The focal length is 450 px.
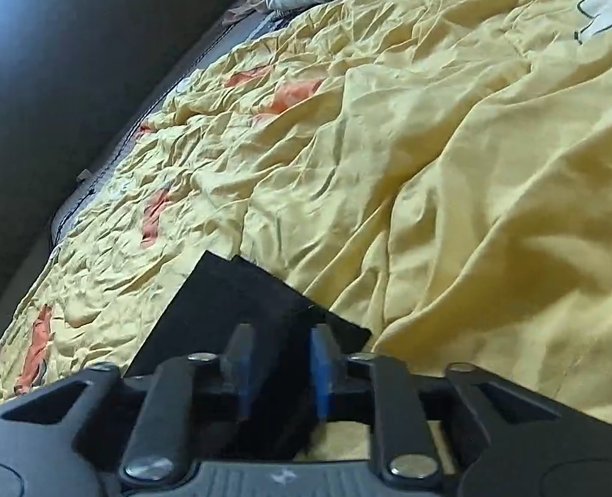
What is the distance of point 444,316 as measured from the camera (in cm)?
14.6

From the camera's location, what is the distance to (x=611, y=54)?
0.162 metres

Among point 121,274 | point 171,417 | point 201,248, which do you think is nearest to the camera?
point 171,417

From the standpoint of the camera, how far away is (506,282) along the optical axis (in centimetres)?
13.9

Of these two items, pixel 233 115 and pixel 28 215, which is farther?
pixel 28 215

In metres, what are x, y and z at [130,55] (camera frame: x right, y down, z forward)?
(-0.601, -0.663, 1.363)

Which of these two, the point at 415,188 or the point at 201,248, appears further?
the point at 201,248

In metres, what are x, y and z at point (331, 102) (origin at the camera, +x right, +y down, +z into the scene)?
(0.018, -0.101, 0.302)

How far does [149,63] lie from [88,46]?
0.231 m

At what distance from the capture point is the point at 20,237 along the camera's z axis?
129.5cm

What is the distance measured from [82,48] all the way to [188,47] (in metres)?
0.384

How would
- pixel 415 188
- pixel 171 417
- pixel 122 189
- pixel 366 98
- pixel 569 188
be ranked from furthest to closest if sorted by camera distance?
pixel 122 189 → pixel 366 98 → pixel 415 188 → pixel 569 188 → pixel 171 417

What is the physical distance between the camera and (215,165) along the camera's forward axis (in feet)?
1.303

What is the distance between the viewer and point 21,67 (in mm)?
1178

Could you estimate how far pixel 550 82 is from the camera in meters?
0.174

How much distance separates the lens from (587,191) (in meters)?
0.131

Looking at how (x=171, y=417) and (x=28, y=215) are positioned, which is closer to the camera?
(x=171, y=417)

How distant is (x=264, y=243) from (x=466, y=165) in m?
0.131

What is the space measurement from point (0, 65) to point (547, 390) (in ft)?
5.299

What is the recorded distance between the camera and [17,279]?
131.4 cm

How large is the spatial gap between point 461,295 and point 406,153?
0.086m

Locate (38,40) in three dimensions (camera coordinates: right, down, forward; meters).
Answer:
(-0.885, -0.690, 1.183)

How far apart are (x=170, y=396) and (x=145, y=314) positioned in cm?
27.0
